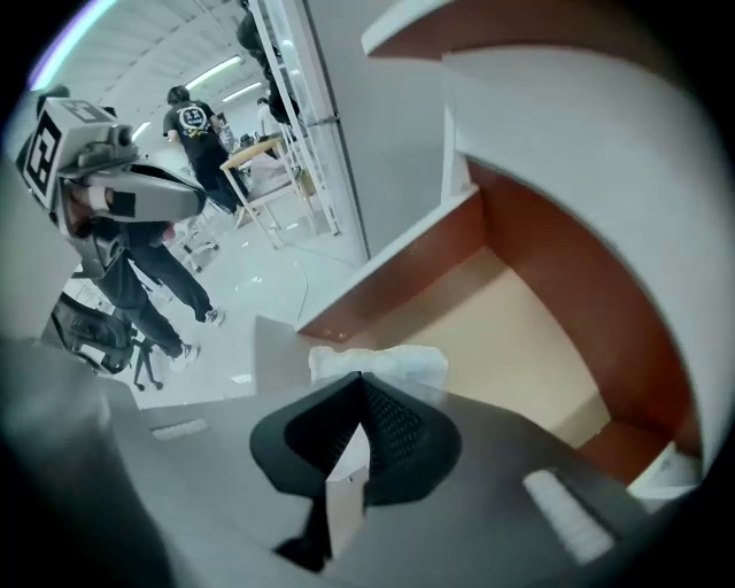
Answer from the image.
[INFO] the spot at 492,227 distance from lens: 7in
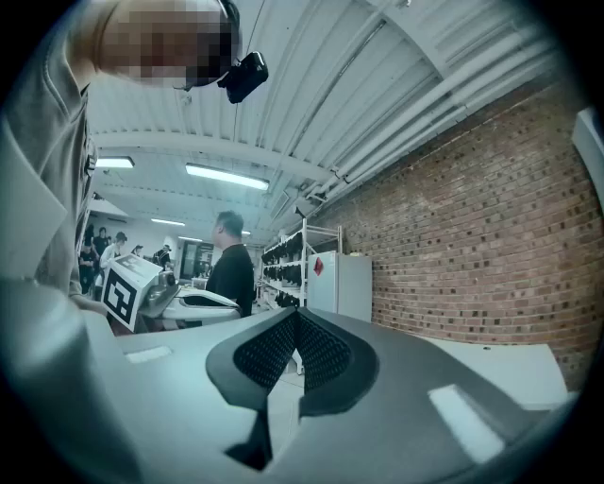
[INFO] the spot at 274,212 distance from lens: 126in
